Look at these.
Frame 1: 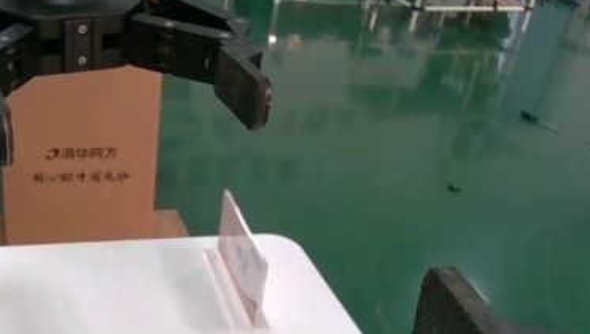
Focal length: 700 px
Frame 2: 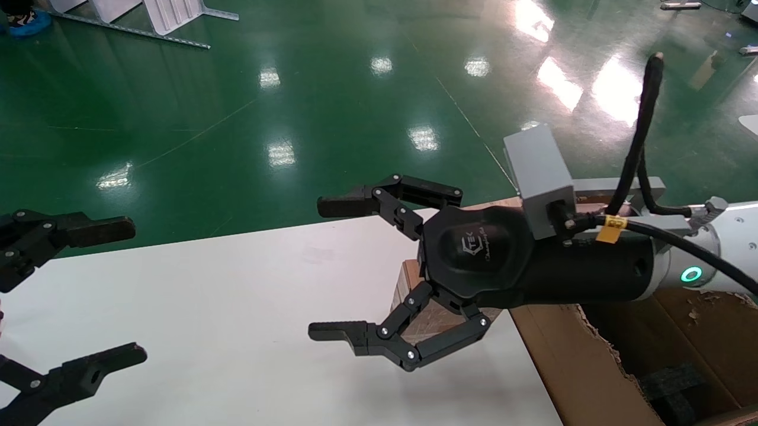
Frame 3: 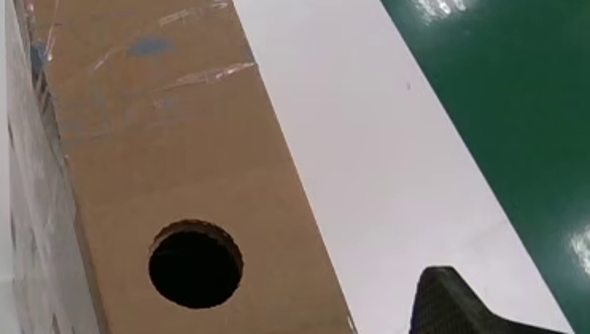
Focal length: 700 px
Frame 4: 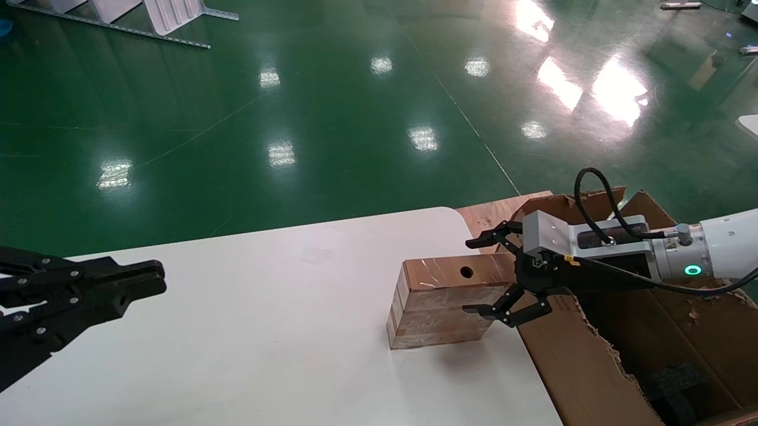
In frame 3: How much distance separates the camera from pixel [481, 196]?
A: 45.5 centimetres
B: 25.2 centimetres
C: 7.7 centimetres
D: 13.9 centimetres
A
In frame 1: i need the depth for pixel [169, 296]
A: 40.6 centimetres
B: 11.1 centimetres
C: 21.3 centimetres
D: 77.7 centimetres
D
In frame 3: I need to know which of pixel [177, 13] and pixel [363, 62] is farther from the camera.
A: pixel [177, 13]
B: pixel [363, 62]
B
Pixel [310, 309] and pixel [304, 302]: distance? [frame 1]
1.4 centimetres.
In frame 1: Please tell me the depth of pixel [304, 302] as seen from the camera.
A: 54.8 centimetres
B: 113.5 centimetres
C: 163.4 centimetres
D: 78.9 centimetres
D
